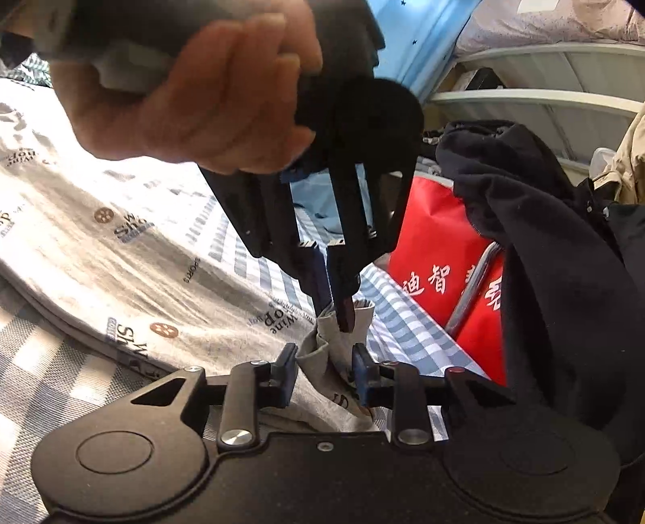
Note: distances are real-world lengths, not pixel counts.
The direct distance between the point at 379,300 and the point at 348,260 works out to 36.8 cm.
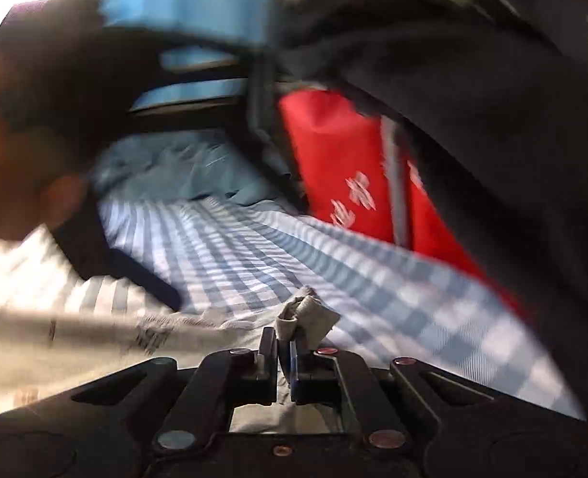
The direct distance between the point at 575,232 and the point at 211,223 works out to 60.0 cm.
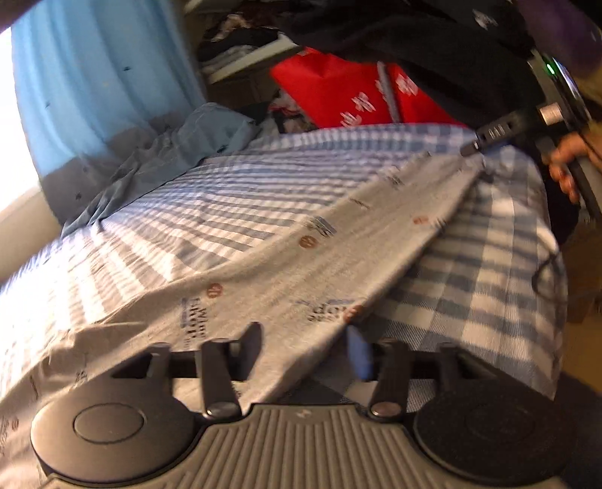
The direct distance between the point at 353,114 and the point at 336,381 works out to 61.3 cm.
